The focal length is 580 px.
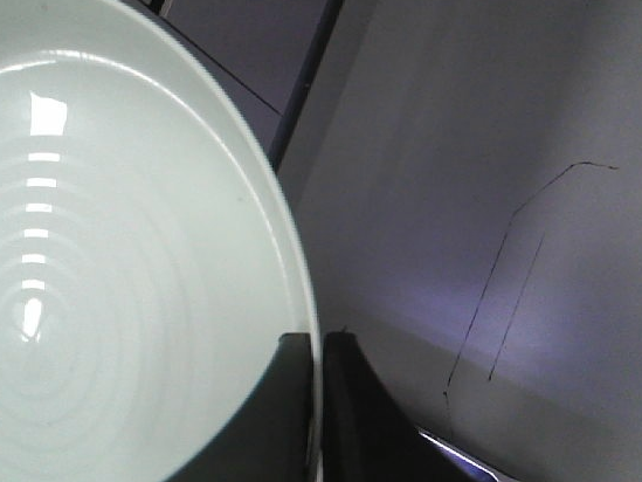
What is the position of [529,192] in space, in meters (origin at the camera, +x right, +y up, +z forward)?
(0.389, 0.091, 1.083)

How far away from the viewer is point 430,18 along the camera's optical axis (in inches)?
50.36

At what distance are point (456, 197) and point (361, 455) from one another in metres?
1.12

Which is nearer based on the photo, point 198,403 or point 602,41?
point 198,403

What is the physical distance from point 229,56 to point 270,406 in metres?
1.03

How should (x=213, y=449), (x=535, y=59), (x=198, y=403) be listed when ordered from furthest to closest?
(x=535, y=59) > (x=198, y=403) > (x=213, y=449)

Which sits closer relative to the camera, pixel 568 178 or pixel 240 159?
pixel 240 159

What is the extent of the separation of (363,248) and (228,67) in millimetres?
465

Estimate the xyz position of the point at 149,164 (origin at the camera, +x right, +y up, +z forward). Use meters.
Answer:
(-0.048, 0.021, 0.159)

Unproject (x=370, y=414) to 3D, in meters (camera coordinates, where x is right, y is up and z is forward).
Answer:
(0.007, -0.025, 0.085)

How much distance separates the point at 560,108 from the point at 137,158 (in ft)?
3.55

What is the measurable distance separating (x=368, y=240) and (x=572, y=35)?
0.56m

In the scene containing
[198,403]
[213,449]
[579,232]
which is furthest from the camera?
[579,232]

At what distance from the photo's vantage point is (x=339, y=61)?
4.447 feet

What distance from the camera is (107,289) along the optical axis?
161 millimetres

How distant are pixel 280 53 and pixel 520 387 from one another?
2.572ft

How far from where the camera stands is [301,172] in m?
1.35

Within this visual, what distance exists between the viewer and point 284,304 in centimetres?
14.2

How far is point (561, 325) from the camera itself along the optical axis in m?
1.03

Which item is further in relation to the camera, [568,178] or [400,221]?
[400,221]

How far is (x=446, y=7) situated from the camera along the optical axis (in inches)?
49.70

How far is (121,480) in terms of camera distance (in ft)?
0.50

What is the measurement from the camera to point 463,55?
1215mm
